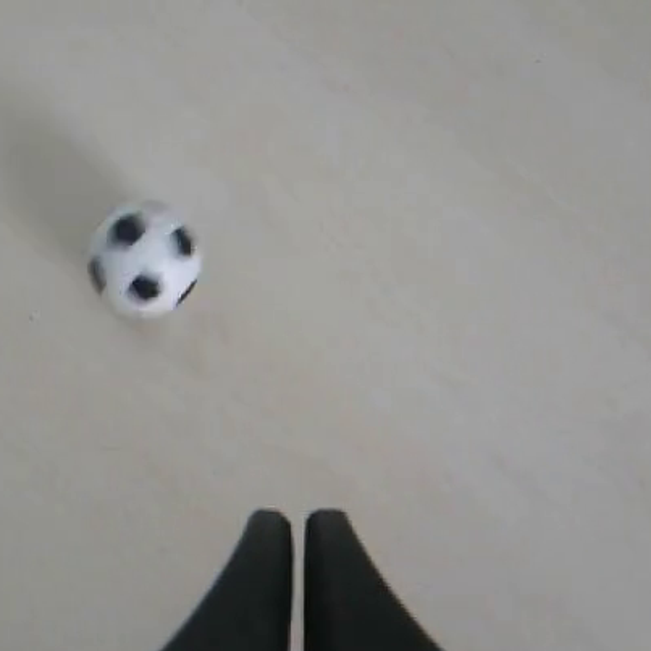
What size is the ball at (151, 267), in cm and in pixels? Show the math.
True size ≈ 3.8 cm
Endpoints: (105, 221), (184, 300)
Apparent size = √((184 − 105)² + (300 − 221)²) = 112 px
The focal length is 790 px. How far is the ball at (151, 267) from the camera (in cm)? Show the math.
Depth = focal length × true size ÷ apparent size = 790 × 3.8 ÷ 112 = 26.8 cm
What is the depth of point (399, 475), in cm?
25.3
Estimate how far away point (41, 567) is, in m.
0.241
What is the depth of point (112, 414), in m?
0.255
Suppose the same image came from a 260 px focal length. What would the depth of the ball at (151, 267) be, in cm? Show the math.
Depth = focal length × true size ÷ apparent size = 260 × 3.8 ÷ 112 = 8.8 cm
